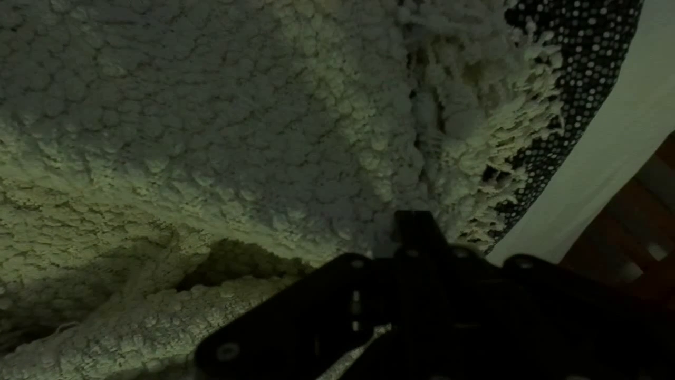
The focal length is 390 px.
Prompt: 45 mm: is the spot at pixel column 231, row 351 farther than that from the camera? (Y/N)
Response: Y.

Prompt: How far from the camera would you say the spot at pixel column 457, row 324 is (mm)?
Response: 89

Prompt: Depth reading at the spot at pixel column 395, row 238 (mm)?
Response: 154

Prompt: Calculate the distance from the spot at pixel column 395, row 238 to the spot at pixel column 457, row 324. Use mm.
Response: 66

